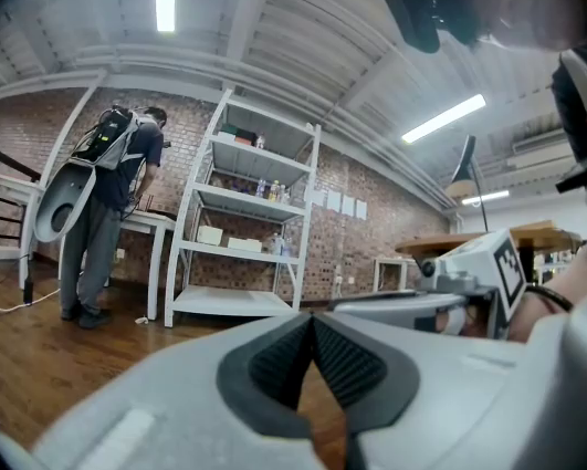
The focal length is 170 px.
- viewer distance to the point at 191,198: 5.0 feet
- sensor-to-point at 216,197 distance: 4.4 feet
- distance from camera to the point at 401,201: 9.1 feet
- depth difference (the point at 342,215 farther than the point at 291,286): 1.1 feet
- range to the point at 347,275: 7.1 feet
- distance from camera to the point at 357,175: 7.8 feet
